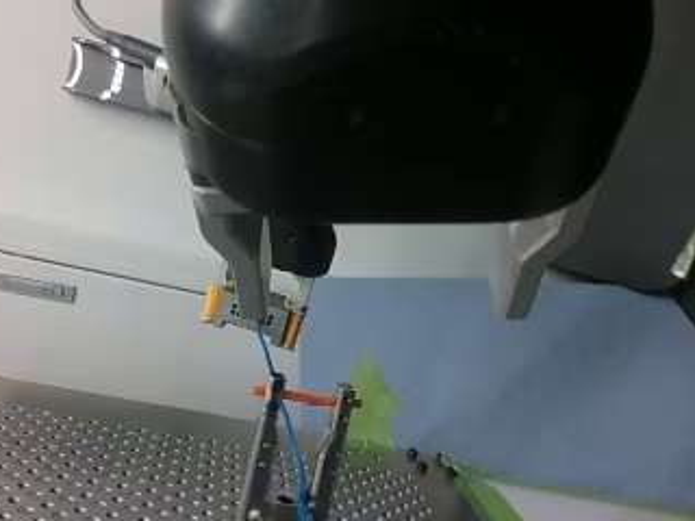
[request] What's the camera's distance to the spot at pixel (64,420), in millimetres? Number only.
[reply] 535
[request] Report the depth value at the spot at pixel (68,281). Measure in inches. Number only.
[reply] 40.1
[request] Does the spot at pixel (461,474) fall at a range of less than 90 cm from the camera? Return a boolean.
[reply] True
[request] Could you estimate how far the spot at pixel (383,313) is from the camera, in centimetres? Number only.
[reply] 103.2
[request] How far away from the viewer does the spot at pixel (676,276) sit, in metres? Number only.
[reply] 1.143
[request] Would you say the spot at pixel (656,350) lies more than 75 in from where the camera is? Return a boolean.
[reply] False
